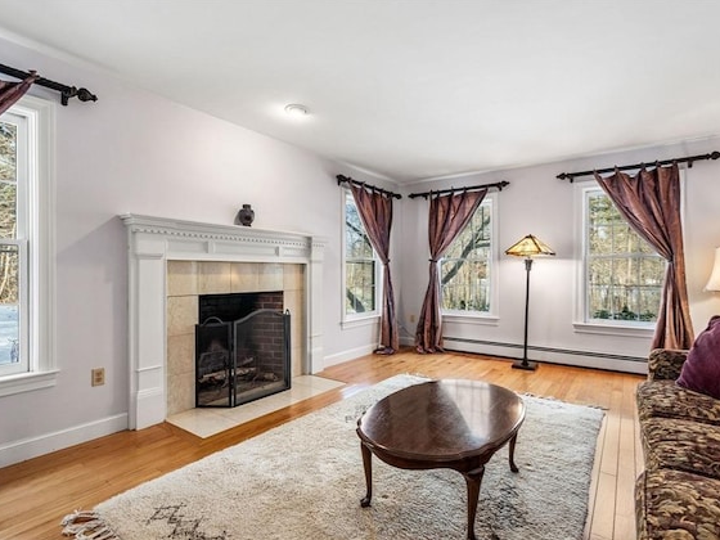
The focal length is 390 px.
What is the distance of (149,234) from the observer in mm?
2854

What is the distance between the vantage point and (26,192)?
2.47 meters

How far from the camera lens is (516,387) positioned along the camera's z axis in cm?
363

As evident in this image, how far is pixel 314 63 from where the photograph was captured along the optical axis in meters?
2.52

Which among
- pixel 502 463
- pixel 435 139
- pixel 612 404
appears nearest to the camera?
pixel 502 463

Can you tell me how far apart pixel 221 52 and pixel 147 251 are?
1439mm

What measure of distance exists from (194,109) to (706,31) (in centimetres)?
348

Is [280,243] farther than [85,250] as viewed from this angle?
Yes

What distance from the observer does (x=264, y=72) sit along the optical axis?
265cm

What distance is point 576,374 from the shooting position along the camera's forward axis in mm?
4065

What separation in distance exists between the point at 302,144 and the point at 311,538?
350 centimetres

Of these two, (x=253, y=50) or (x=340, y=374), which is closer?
(x=253, y=50)

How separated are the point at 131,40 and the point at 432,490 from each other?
2987mm

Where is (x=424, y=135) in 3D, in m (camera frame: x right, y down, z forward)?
(0.65, -1.32, 3.80)

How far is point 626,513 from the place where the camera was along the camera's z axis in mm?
1749

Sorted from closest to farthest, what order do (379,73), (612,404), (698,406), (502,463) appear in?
(698,406), (502,463), (379,73), (612,404)

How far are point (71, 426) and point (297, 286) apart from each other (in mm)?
2116

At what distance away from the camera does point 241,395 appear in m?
3.36

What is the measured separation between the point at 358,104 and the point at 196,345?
7.66 ft

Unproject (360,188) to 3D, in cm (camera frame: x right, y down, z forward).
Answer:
(2, -104, 493)

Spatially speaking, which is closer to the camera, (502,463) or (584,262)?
(502,463)

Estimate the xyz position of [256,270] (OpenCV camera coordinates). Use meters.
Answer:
(-0.96, 0.01, 3.68)

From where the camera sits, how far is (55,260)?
8.22 feet
